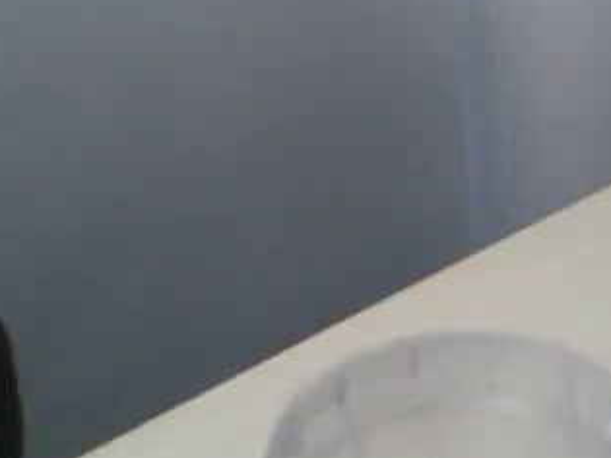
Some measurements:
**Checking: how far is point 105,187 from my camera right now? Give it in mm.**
871 mm

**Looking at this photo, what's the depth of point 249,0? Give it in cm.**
91.4 cm

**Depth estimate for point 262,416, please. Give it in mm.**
566 mm

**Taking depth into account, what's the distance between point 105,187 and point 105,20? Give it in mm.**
148 mm

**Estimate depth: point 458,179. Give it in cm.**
115.7 cm

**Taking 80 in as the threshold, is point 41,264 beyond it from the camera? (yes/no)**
No

